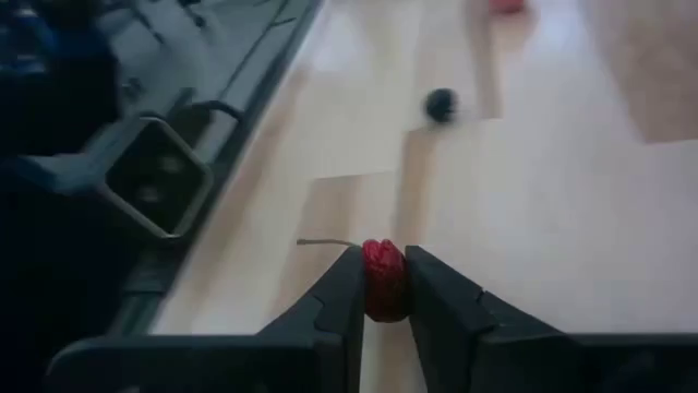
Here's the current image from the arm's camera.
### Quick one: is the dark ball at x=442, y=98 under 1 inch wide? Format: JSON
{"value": true}

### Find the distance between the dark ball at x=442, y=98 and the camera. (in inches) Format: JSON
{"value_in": 6.2}

